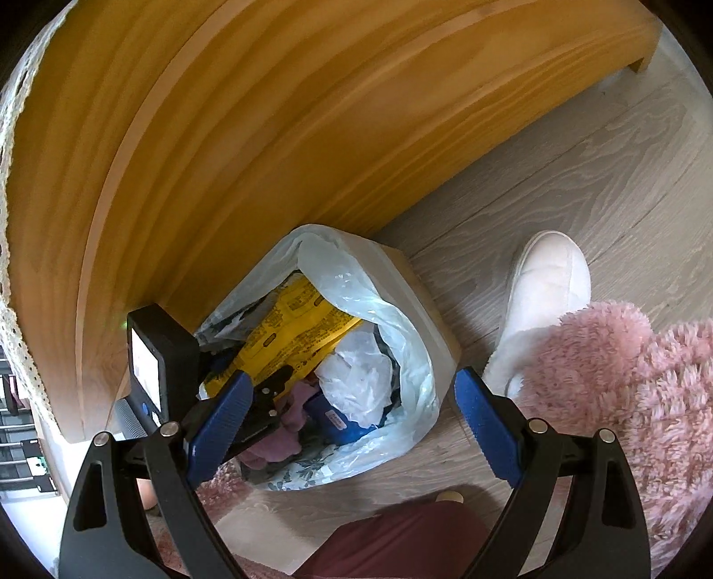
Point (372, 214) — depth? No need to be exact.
26 centimeters.
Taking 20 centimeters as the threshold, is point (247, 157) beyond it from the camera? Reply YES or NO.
NO.
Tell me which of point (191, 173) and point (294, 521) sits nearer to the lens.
Point (191, 173).
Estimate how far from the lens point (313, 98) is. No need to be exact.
11 centimeters.
